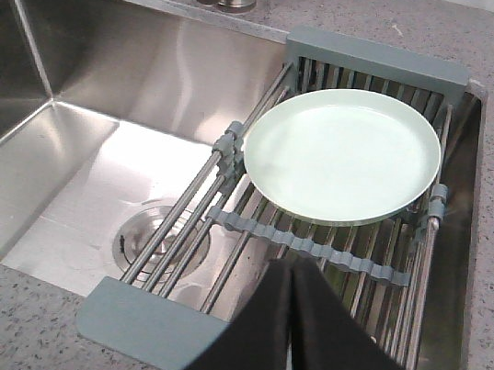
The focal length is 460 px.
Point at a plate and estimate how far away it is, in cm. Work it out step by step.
Location: (338, 156)
Opposite edges: (245, 157), (440, 157)
Apparent size = 440 - 245 = 195 px
Physical size: about 17.0 cm
Depth = focal length * physical size / apparent size = 460 * 17.0 / 195 = 40.1 cm
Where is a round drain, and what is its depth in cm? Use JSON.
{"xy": [133, 234], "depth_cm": 50.9}
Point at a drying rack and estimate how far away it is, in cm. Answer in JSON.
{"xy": [374, 265], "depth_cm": 31.7}
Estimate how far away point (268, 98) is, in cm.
44.4
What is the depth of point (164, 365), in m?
0.223
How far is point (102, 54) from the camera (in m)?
0.577
